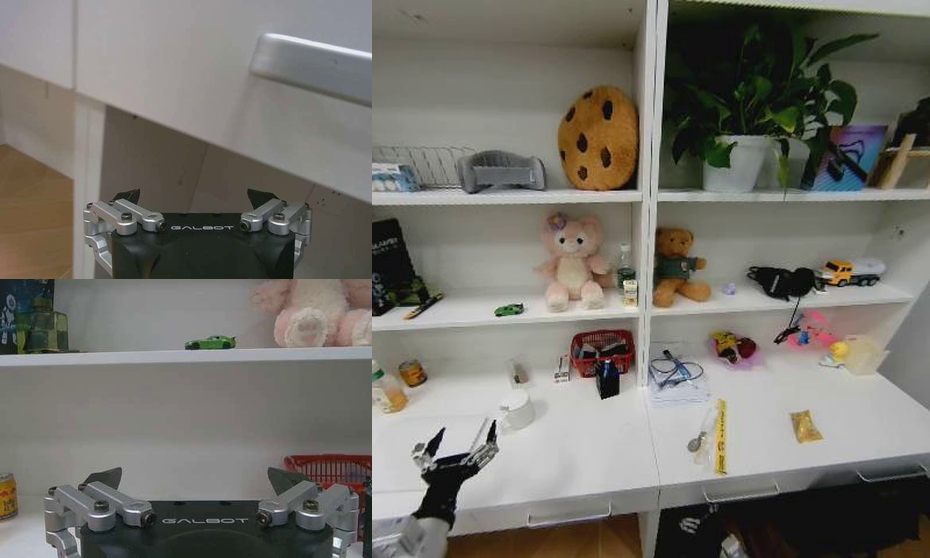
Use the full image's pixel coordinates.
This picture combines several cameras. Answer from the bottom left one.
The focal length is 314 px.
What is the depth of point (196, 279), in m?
0.70
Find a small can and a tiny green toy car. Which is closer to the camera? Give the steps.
Small can: pixel (0, 497), depth ≈ 64.9 cm
Tiny green toy car: pixel (210, 342), depth ≈ 49.7 cm
Depths: 49.7 < 64.9
Closer to the camera: tiny green toy car
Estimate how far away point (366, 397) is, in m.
0.69
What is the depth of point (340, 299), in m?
0.55
